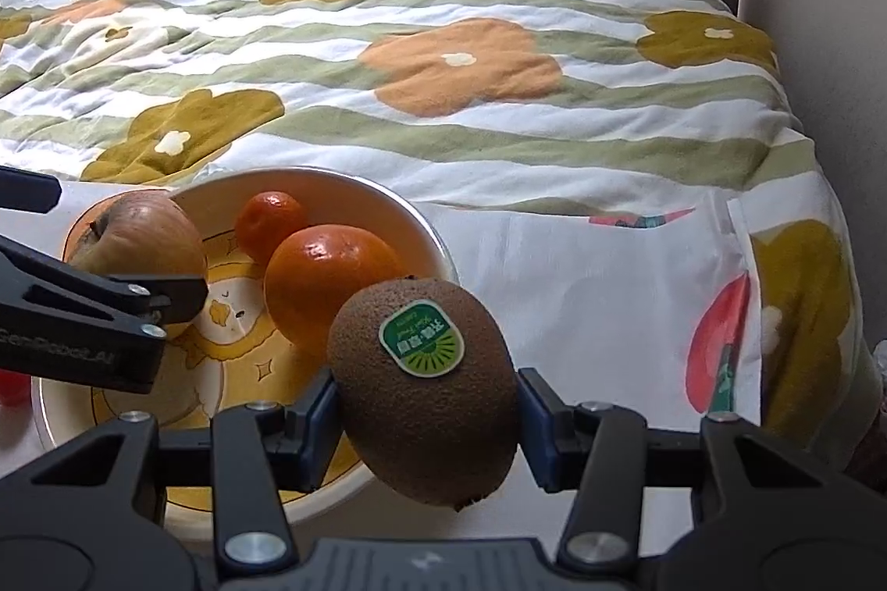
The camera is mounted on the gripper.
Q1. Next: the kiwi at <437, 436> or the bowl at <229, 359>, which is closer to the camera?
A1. The kiwi

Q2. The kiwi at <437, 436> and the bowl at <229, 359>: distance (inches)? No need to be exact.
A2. About 7 inches

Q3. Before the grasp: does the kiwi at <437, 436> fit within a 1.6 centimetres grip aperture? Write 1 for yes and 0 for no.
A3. 0

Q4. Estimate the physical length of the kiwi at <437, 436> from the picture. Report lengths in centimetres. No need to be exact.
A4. About 6 centimetres

